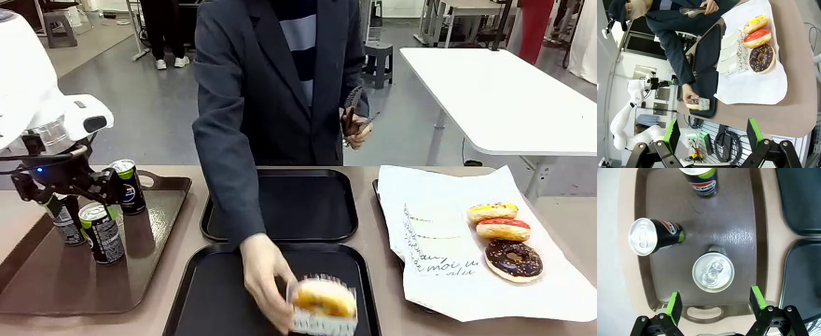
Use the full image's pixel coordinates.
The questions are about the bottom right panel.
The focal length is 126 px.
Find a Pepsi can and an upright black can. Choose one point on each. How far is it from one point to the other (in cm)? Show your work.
Pepsi can: at (702, 180), depth ≈ 15.1 cm
Upright black can: at (713, 271), depth ≈ 15.2 cm
Gap across the image ≈ 12.5 cm
Depth gap = 15.2 - 15.1 = 0.1 cm
Straight-line distance = sqrt(gap across the image^2 + depth gap^2) = sqrt(12.5^2 + 0.1^2) = 12.5 cm
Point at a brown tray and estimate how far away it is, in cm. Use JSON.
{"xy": [744, 224], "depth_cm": 25.3}
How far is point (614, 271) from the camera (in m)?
0.31
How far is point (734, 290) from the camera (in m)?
0.29
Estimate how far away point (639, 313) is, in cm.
33.1
